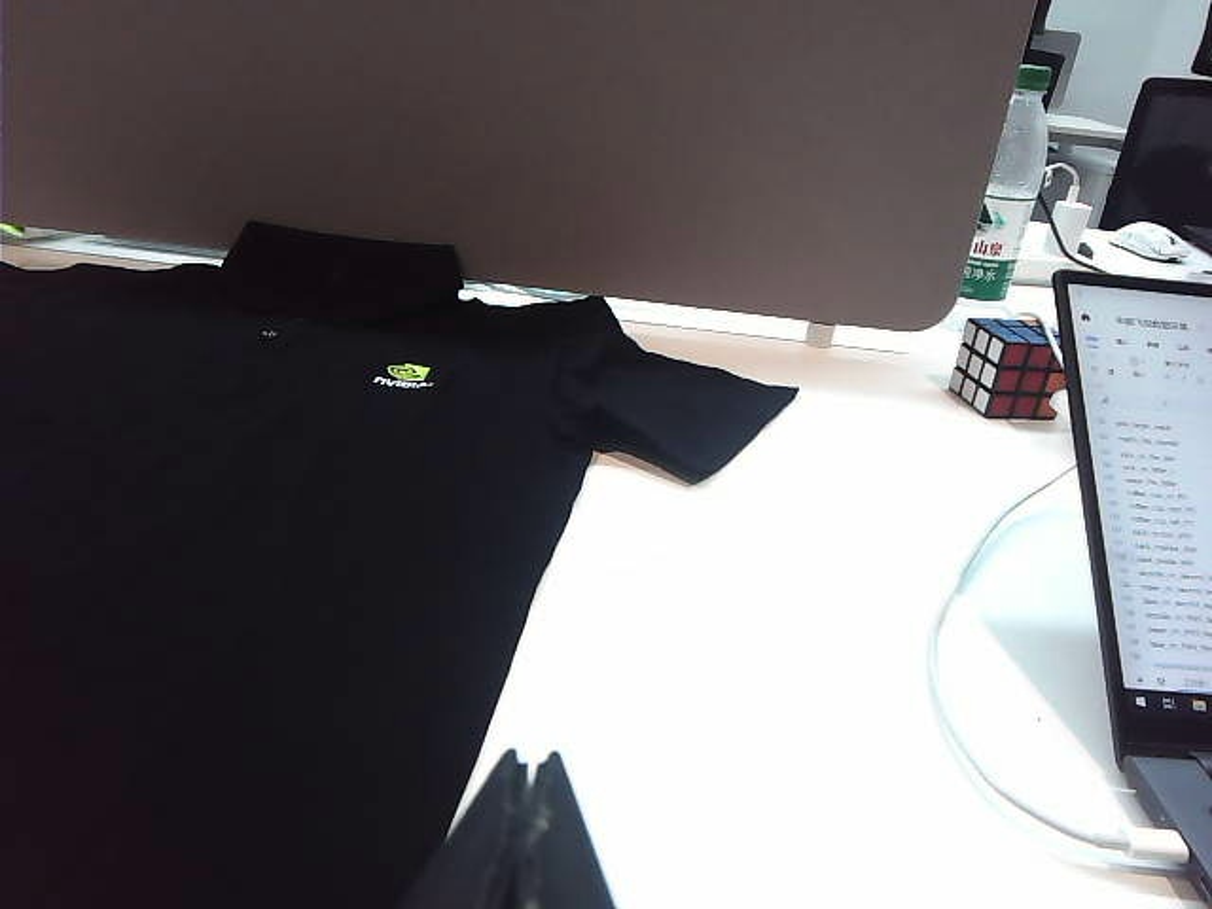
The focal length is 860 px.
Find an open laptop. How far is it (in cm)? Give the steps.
Position in the image: (1146, 533)
Endpoints: (1132, 279), (1132, 784)
Apparent size = 784 - 279 = 505 px
Physical size: about 21.7 cm
Distance from the camera = focal length * physical size / apparent size = 860 * 21.7 / 505 = 37.0 cm
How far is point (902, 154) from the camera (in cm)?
65.7
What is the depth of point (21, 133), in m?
0.737
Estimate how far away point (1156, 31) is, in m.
3.840
